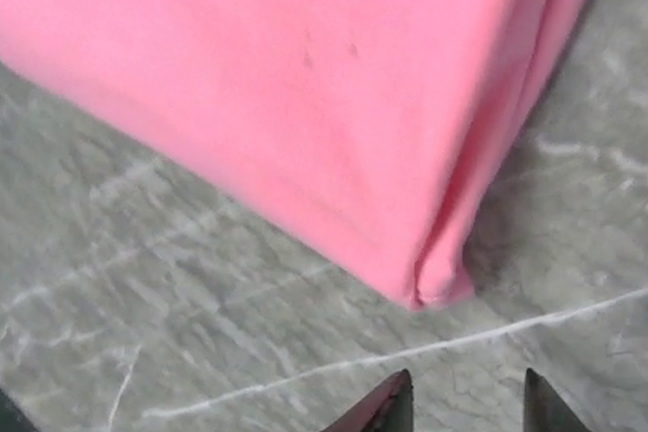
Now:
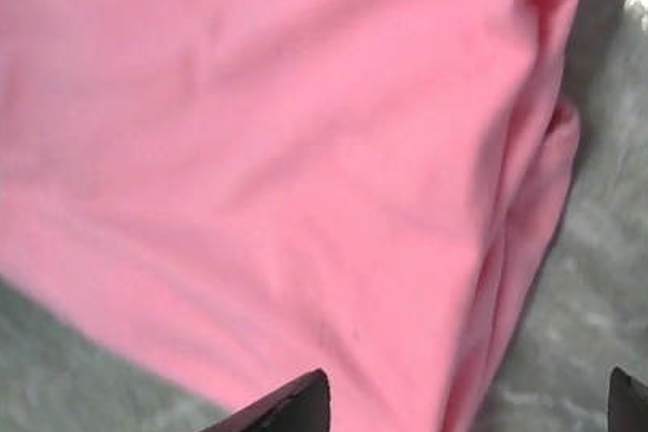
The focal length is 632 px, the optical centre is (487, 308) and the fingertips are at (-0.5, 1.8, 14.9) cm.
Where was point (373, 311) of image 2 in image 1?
[381, 9]
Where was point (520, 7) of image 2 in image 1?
out of view
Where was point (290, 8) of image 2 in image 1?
out of view
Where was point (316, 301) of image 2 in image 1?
[304, 0]
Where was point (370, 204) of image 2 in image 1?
out of view
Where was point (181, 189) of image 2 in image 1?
out of view
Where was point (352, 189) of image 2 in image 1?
out of view
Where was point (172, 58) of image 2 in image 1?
out of view
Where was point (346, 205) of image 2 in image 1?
out of view
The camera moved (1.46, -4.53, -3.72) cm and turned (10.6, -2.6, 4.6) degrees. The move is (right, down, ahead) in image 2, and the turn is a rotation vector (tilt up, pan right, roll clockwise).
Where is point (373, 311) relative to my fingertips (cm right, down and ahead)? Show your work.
Match in image 1: (381, 9)
Lens distortion: small
Corrected for the turn = (381, 9) rotated by (-10.6, 2.6, -4.6) degrees = (399, 151)
Disparity in y = 151 - 311 = -160 px
Pixels from centre = 151 - 308 = -157 px
Depth = (focal length * move down - pixels from centre * move ahead) / disparity = (632 * (-4.53) - (-157) * (-3.72)) / (-160) = (-2862.96 - 584.04) / (-160) = -3447 / (-160) = 21.5 cm
Right of the camera = (x - centre x) * depth / focal length = (373 - 487) * 21.5 / 632 = -3.9 cm
Down from the camera = (y - centre y) * depth / focal length = (311 - 308) * 21.5 / 632 = 0.1 cm
From the fingertips = (right, down, depth) - fingertips = (-3.9, 0.1, 21.5) - (-0.5, 1.8, 14.9) = (-3.4, -1.7, 6.6) cm
Would closing now pinch that exact spot? no
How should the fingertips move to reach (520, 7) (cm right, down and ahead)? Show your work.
Match in image 1: out of view, so can't triangulate
Depth by eye ~ 15.6 cm
Right of the camera = (x - centre x) * depth / focal length = (520 - 487) * 15.6 / 632 = 0.8 cm
Down from the camera = (y - centre y) * depth / focal length = (7 - 308) * 15.6 / 632 = -7.4 cm
From the fingertips = (right, down, depth) - fingertips = (0.8, -7.4, 15.6) - (-0.5, 1.8, 14.9) = (1.3, -9.2, 0.7) cm
Would closing now pinch that exact spot? no
